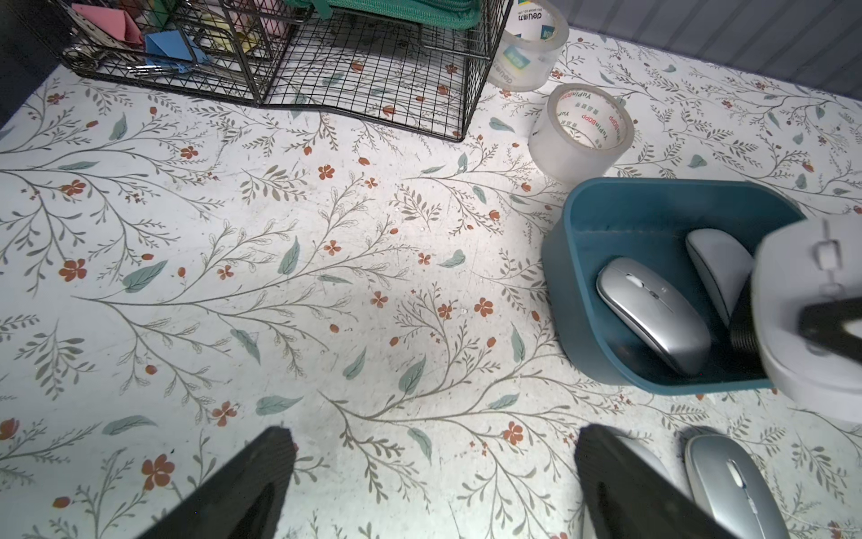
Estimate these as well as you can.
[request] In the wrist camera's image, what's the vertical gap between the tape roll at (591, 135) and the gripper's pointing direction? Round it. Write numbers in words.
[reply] up: two inches
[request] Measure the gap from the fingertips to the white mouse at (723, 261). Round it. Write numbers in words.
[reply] fourteen inches
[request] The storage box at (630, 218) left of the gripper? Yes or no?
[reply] no
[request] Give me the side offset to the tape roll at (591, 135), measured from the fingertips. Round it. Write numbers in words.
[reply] right: eight inches
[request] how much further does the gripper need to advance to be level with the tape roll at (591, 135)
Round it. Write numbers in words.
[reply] thirteen inches
